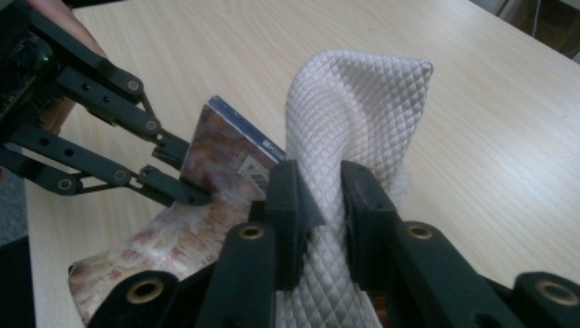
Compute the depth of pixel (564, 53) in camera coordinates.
119 cm
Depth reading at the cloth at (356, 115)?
12 cm
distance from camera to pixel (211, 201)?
17 cm
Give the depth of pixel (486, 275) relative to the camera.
21 cm
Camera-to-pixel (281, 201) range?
8 cm
